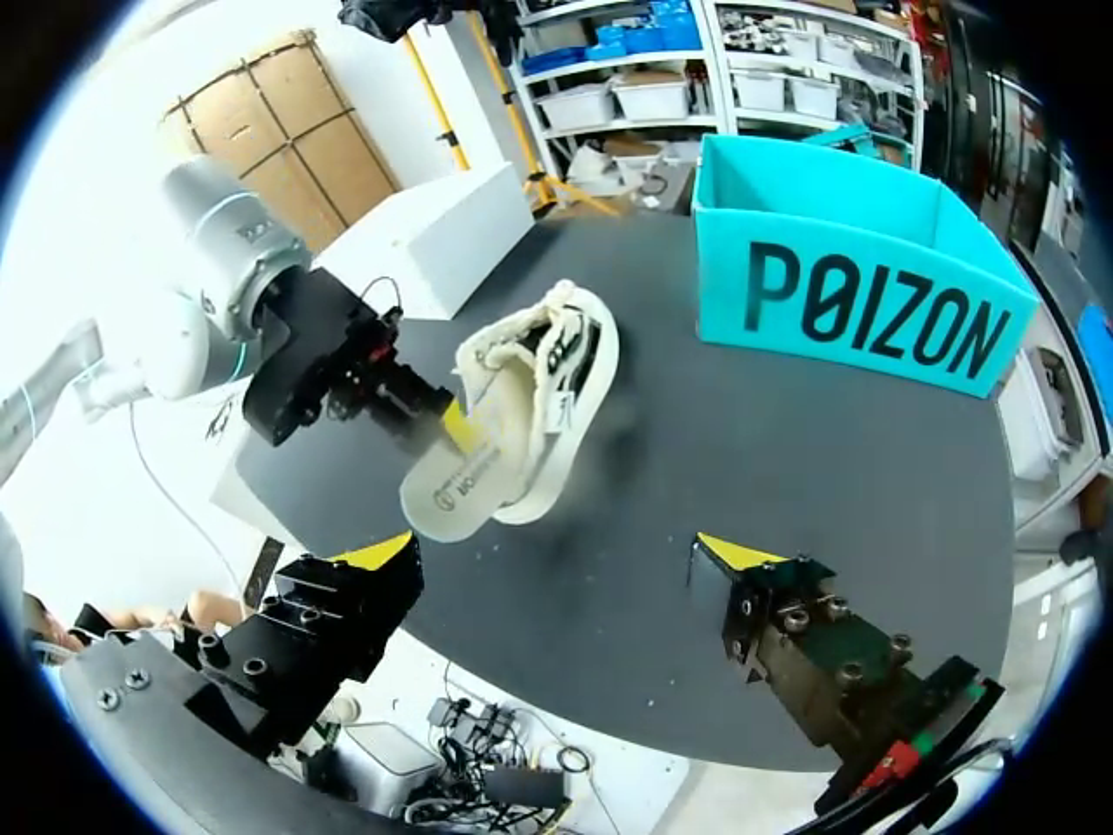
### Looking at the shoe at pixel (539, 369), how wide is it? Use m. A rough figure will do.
Roughly 0.11 metres.

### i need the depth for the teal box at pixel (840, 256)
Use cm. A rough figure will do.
It's roughly 21 centimetres from the lens.

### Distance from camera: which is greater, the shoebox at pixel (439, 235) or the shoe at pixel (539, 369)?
The shoebox is the farther one.

